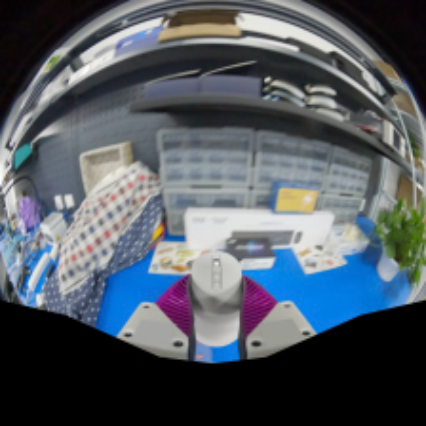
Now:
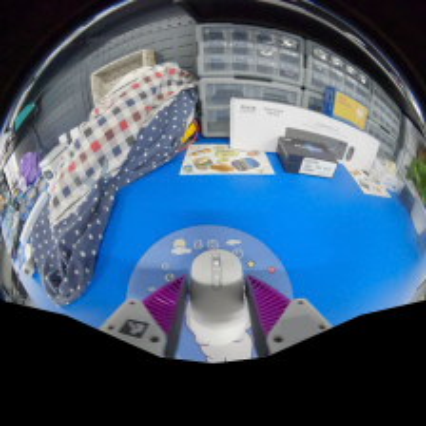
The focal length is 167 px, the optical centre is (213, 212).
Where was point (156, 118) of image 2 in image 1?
[131, 228]
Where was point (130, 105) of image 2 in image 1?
[111, 217]
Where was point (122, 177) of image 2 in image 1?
[110, 269]
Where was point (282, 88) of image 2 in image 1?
[231, 192]
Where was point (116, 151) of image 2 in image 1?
[104, 252]
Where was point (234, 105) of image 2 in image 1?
[188, 218]
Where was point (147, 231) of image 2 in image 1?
[127, 311]
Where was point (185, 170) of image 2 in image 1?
[153, 268]
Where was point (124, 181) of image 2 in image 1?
[111, 272]
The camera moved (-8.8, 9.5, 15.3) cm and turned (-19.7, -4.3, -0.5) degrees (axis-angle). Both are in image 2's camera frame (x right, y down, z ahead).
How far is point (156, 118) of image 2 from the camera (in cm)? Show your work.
Same point in image 1: (131, 228)
Lens distortion: too large to triangulate
Depth ≈ 31.3 cm
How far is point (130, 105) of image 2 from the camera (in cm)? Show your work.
Same point in image 1: (111, 217)
Lens distortion: too large to triangulate
Depth ≈ 26.3 cm
